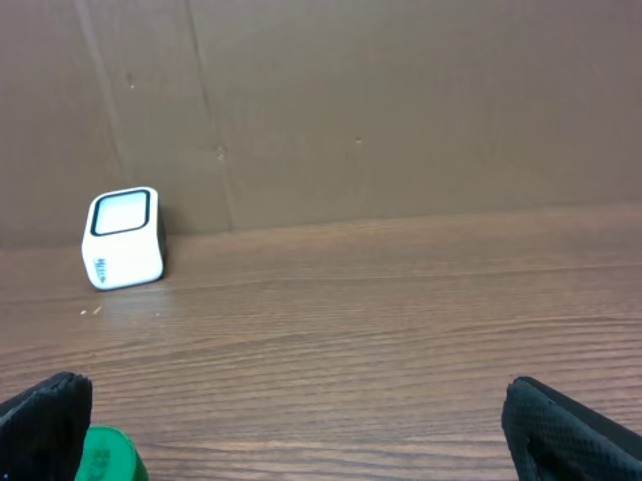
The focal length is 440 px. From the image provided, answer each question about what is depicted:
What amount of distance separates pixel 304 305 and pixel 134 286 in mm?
224

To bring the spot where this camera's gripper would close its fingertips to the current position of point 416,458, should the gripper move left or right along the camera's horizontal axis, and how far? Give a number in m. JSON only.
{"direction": "right", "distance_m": 0.067}

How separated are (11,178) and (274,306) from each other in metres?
0.489

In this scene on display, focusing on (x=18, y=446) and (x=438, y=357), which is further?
(x=438, y=357)

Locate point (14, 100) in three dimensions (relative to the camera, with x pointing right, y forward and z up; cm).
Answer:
(-43.0, 58.0, 19.6)

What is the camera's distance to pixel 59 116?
586 millimetres

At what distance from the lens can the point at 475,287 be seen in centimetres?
45.1

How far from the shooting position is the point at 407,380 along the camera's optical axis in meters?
0.344

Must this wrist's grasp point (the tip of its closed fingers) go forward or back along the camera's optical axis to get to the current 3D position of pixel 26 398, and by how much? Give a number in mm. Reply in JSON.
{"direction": "back", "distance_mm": 20}

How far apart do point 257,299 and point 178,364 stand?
11.2 centimetres

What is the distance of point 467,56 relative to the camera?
532 mm

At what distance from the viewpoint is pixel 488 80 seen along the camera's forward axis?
54.4 centimetres

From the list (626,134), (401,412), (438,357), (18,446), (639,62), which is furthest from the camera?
(626,134)

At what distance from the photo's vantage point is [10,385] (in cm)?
37.8

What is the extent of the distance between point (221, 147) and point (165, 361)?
0.317 meters

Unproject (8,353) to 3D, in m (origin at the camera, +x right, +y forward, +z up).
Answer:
(-0.318, 0.422, -0.115)

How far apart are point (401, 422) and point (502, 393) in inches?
3.12

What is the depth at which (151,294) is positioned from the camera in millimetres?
499

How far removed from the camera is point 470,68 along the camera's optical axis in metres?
0.538

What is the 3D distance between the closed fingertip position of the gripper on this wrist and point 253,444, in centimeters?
23.7

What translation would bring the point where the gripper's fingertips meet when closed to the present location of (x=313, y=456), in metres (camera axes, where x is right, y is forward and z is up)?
(0.000, 0.195, -0.110)

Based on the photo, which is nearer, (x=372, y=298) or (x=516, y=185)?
(x=372, y=298)

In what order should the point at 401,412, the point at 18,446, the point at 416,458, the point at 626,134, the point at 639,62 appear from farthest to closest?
the point at 626,134 → the point at 639,62 → the point at 401,412 → the point at 416,458 → the point at 18,446

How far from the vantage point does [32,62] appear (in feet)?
1.820

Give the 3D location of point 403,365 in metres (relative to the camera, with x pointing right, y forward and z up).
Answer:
(0.067, 0.360, -0.102)

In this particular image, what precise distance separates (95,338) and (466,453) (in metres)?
0.359

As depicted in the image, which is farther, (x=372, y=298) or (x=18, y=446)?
(x=372, y=298)
